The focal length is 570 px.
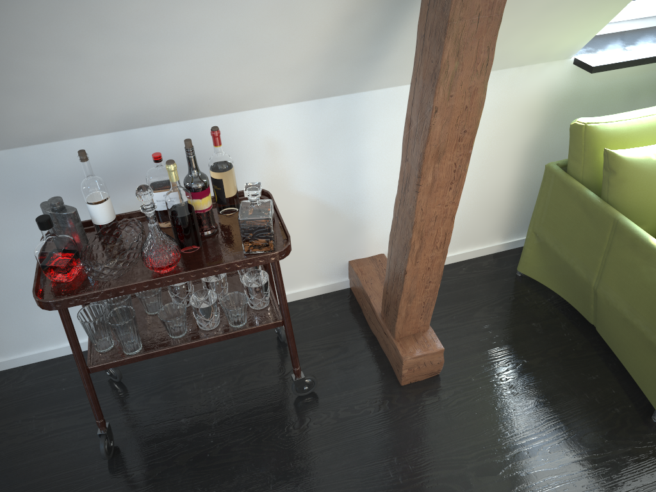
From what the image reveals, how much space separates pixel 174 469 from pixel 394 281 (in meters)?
1.01

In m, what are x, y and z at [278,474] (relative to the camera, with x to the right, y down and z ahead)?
(-0.17, 0.78, 1.94)

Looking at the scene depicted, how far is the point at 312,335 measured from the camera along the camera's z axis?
2.45 m

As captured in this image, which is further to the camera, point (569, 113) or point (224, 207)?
point (569, 113)

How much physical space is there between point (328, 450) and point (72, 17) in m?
1.55

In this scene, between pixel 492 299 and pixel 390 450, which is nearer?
pixel 390 450

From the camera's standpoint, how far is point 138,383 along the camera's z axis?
2.27m

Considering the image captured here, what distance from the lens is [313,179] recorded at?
2284mm

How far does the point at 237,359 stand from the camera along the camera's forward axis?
2.36m

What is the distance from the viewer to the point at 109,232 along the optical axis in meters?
1.77

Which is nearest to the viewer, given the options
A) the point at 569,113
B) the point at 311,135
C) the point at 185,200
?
the point at 185,200

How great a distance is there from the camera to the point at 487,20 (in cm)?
133

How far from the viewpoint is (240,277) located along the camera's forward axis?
6.84ft

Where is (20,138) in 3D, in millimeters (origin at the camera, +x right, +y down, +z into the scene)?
(-980, -345, 1813)

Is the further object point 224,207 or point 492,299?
point 492,299

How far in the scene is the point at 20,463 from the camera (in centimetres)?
201

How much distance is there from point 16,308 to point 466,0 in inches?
77.3

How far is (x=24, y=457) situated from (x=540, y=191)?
225 centimetres

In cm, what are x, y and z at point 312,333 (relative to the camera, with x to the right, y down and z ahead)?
(-7, 38, 246)

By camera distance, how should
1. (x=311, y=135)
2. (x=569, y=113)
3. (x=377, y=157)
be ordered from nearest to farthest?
(x=311, y=135), (x=377, y=157), (x=569, y=113)

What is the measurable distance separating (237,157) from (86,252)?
2.22 ft

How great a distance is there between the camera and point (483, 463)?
76.5 inches

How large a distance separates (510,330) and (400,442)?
74 cm
